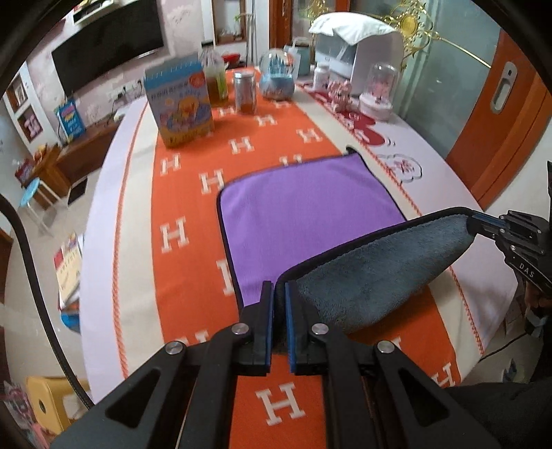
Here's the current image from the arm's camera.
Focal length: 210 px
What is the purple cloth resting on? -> A table with an orange and white covering
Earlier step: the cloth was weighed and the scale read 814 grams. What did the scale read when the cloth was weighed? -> The scale read 814 grams.
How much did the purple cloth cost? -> The photo can't show its price.
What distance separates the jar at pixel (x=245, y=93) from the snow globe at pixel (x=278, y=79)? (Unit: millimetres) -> 127 mm
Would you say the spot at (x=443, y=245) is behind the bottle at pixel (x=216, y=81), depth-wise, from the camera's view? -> no
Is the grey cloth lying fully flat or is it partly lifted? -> The grey cloth is partly lifted, with one side held up by a gripper.
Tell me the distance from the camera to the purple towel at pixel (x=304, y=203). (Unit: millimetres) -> 323 mm
